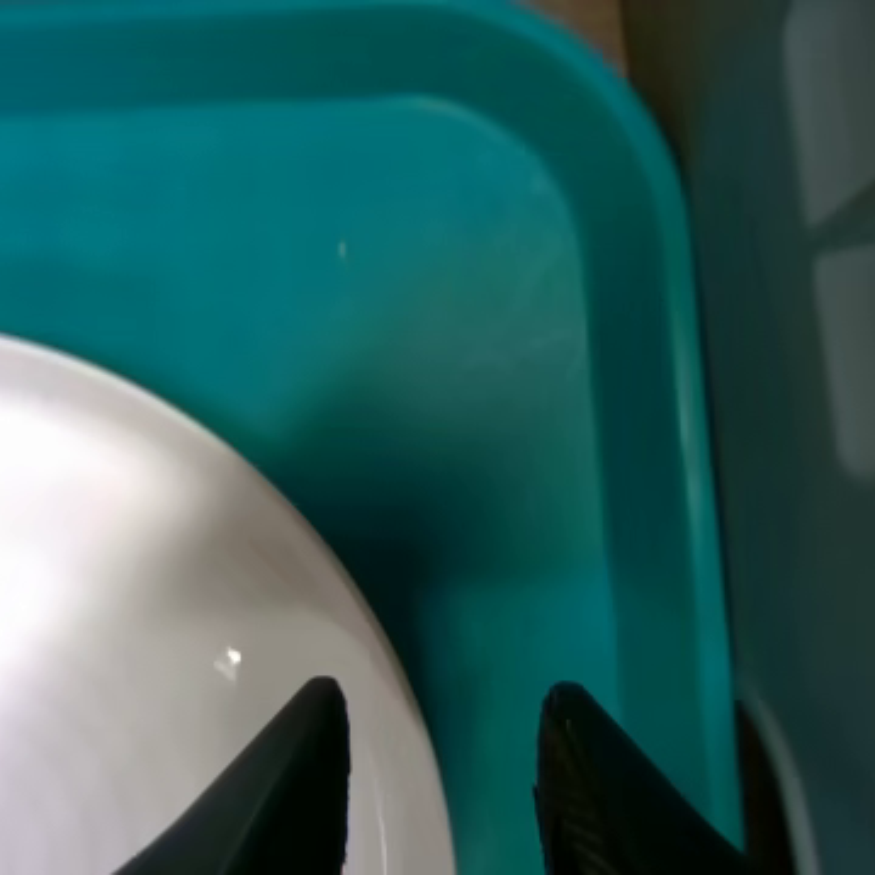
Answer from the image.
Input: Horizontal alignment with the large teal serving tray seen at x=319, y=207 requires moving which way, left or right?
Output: left
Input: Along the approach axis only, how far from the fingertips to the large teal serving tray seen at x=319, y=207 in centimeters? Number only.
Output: 8.4
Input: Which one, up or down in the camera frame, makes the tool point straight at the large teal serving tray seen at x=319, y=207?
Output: up
